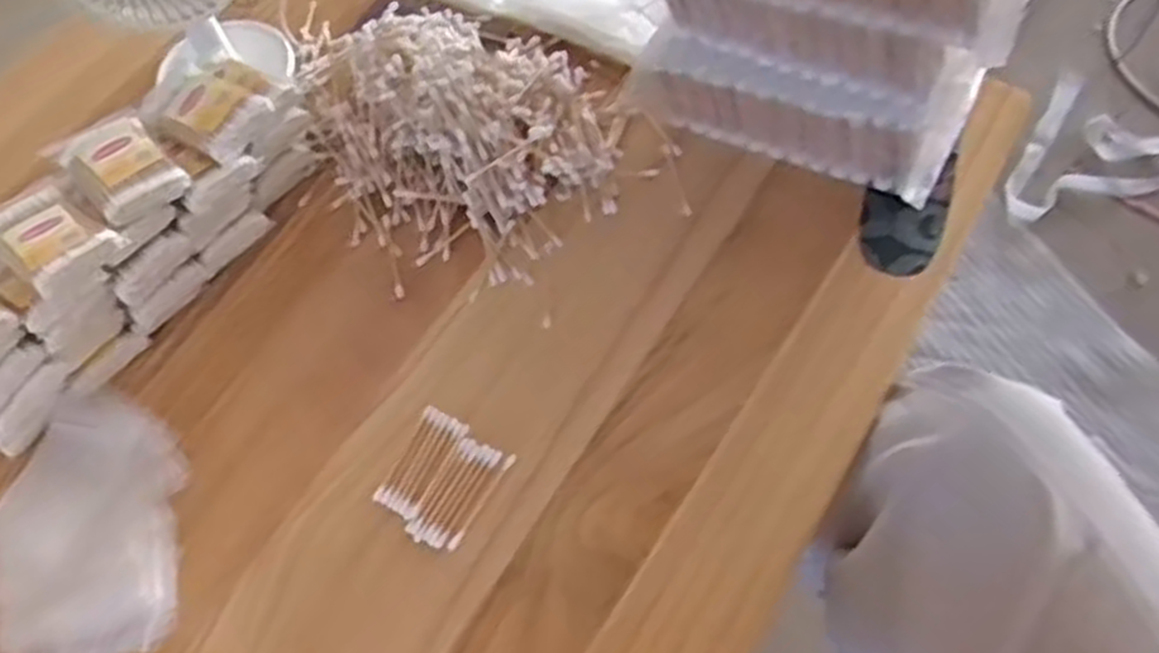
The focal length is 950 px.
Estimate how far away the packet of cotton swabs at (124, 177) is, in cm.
63.7
